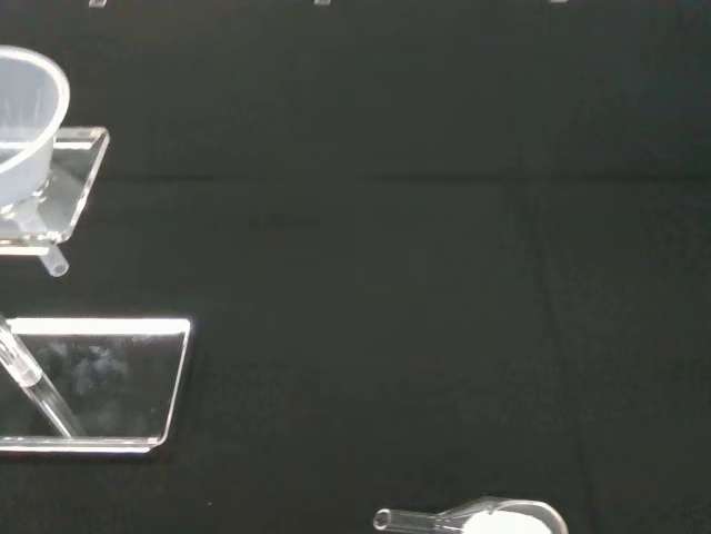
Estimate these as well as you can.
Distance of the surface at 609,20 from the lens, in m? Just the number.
0.732
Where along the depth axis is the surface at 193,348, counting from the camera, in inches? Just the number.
18.6
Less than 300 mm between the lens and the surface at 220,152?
no
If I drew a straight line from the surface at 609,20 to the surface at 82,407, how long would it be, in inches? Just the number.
25.2
